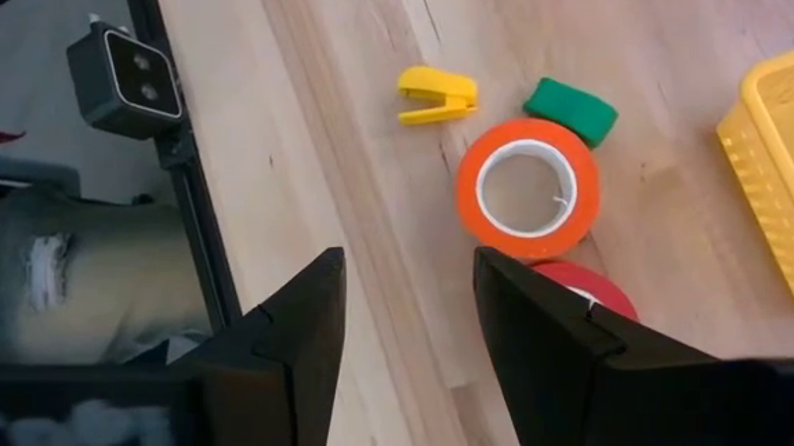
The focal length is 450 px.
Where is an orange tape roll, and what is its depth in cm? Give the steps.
Pixel: (540, 140)
Edges: (457, 189), (598, 189)
Span in pixels = 598 - 457 = 141 px
Real span ≈ 5.9 cm
Depth = focal length * real span / span in pixels = 450 * 5.9 / 141 = 18.8 cm
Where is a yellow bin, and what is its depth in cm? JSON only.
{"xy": [771, 127], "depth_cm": 14.7}
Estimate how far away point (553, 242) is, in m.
0.192
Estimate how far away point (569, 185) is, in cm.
19.3
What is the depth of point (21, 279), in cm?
48.5
